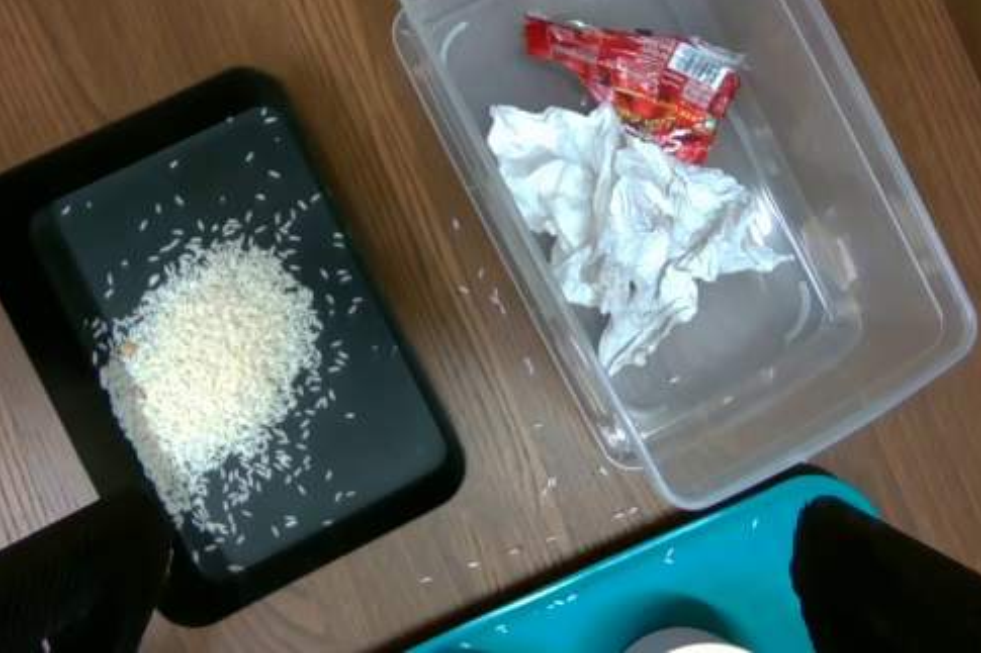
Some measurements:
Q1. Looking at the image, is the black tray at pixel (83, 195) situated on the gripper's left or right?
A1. left

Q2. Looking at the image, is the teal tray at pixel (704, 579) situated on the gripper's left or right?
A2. right

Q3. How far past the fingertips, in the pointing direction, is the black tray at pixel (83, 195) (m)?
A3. 0.304

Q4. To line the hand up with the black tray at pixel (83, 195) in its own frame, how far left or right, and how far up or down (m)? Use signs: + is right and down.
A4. [-0.239, 0.047]

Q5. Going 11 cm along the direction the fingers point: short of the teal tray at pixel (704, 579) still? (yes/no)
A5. yes

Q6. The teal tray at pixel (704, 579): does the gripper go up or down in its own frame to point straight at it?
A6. down

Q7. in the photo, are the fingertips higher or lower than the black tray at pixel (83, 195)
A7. lower

